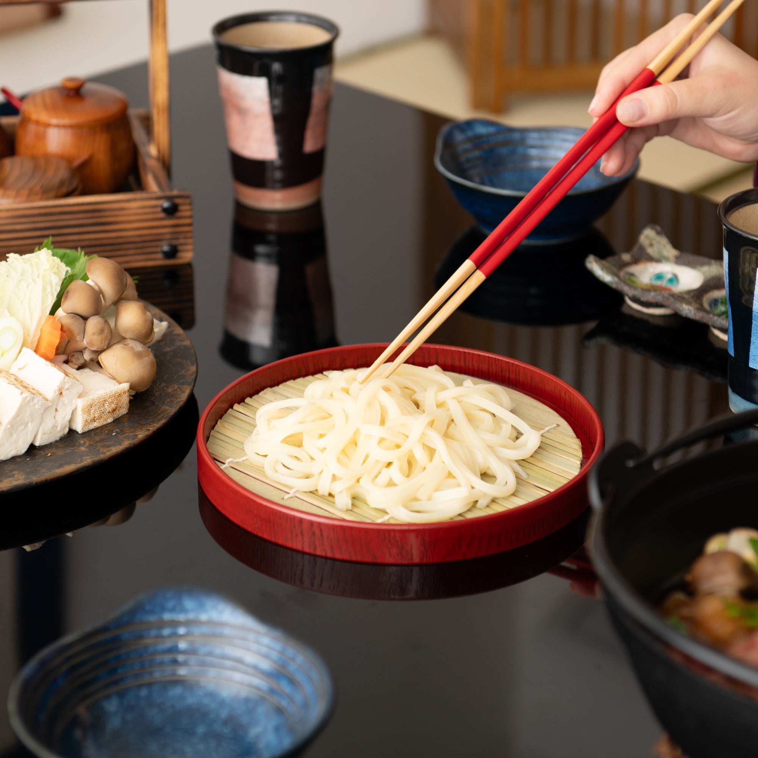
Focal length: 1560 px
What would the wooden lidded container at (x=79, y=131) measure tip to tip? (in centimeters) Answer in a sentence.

At its longest, the wooden lidded container at (x=79, y=131) measures roughly 9.0 centimetres.

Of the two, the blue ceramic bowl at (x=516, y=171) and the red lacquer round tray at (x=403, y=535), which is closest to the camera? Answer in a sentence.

Between the red lacquer round tray at (x=403, y=535) and the blue ceramic bowl at (x=516, y=171), the nearer to the camera turns out to be the red lacquer round tray.

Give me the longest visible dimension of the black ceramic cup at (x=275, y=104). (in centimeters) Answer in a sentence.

End to end, the black ceramic cup at (x=275, y=104) spans about 14.6 centimetres.

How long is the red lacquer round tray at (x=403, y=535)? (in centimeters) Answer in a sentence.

The longest measurement of the red lacquer round tray at (x=403, y=535) is around 20.2 centimetres.

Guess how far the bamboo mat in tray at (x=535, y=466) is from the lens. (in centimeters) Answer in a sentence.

From the lens, the bamboo mat in tray at (x=535, y=466) is about 83.1 centimetres away.

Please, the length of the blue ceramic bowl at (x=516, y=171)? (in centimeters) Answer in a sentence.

From one end to the other, the blue ceramic bowl at (x=516, y=171) is roughly 13.8 centimetres.

